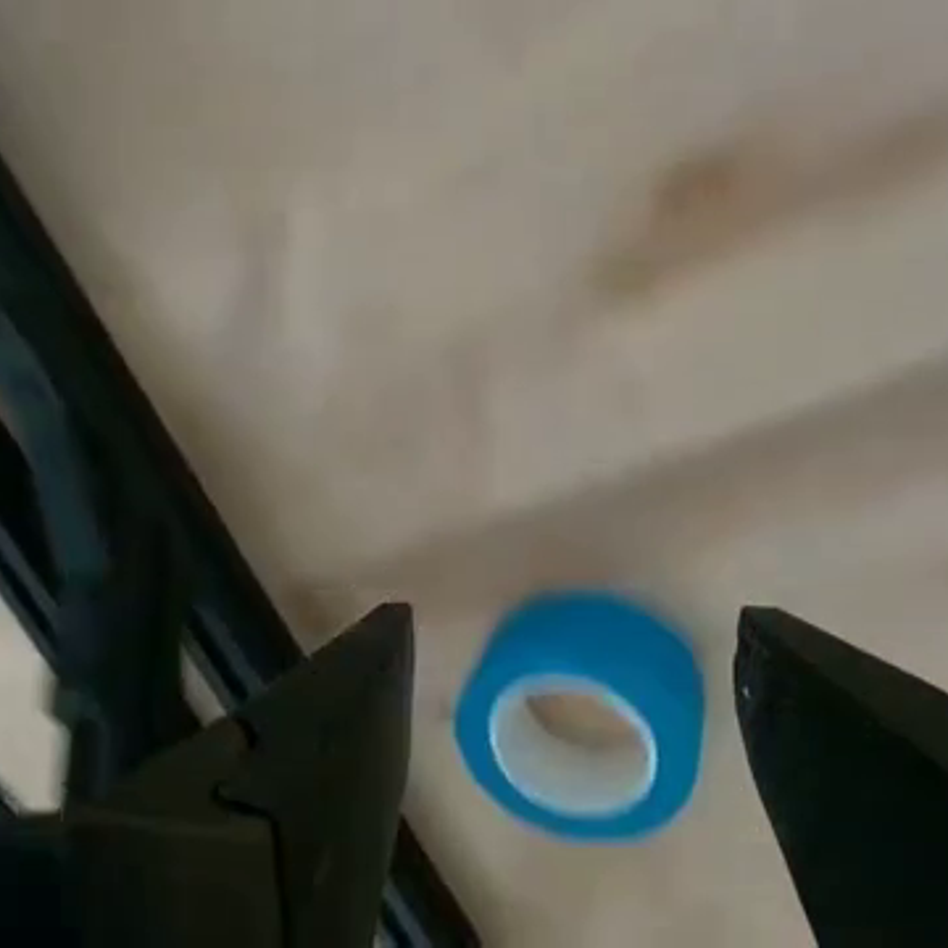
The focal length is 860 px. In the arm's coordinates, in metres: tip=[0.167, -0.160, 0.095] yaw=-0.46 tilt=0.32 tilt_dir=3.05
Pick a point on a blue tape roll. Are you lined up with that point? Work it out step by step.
Blue tape roll: pixel (578, 643)
Going straight down, the gripper lands at: (668, 371)
Offset right in the image ≈ -0.015 m
Offset up in the image ≈ -0.067 m
Image right, in the arm's axes = (cos(yaw), sin(yaw)) = (cos(-0.46), sin(-0.46)) = (0.896, -0.444)
Image up, in the arm's axes = (-sin(yaw), cos(yaw)) = (0.444, 0.896)
Move = offset right × image right + offset up × image up = -0.015 × (0.896, -0.444) + (-0.067) × (0.444, 0.896) = (-0.043, -0.053) m
New position = tip + move = (0.167, -0.160) + (-0.043, -0.053) = (0.124, -0.213) m
Length of the move = √((-0.043)² + (-0.053)²) = 0.068 m
Lined up (within 0.02 m)? 0.068 ≥ 0.02, so no
